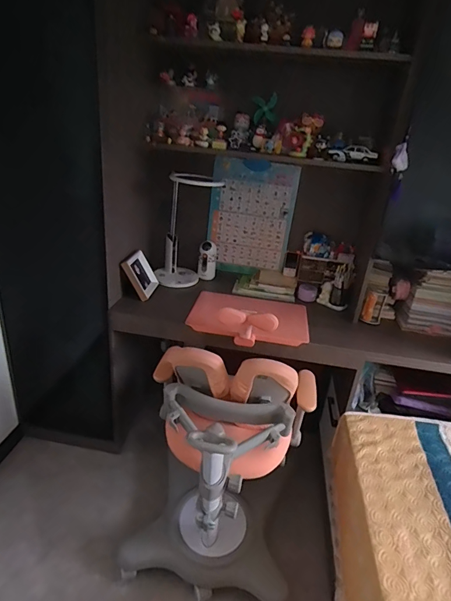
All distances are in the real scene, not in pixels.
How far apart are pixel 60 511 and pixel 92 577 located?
28.3 cm

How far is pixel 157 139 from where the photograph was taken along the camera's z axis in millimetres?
1402

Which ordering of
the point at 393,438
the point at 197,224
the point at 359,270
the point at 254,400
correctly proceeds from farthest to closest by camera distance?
the point at 197,224 → the point at 359,270 → the point at 393,438 → the point at 254,400

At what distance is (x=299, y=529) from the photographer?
4.599 feet

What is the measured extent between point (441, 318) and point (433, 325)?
38 mm

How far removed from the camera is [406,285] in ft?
5.002

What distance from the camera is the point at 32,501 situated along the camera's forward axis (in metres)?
1.446

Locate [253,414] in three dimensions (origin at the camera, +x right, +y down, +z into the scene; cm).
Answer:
(8.4, 34.8, 114.3)

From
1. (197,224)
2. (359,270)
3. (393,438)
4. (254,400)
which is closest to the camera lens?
(254,400)

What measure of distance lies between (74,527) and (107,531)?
12.5cm

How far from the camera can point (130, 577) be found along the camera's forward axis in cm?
123.5

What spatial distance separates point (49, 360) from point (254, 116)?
136.7 centimetres

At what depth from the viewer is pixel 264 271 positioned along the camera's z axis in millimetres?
1760

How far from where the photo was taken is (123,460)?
1617mm

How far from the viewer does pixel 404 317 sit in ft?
4.990

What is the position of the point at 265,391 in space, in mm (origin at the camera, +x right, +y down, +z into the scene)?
(125, 286, 1174)

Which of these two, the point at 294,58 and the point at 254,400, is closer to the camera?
the point at 254,400

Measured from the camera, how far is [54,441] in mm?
1713

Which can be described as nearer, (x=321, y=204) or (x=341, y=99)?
(x=341, y=99)

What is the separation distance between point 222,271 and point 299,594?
4.254 ft

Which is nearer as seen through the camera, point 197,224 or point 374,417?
point 374,417

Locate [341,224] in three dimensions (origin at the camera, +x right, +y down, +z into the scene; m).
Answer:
(0.504, -0.330, 1.626)

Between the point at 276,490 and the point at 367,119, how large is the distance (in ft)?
4.936
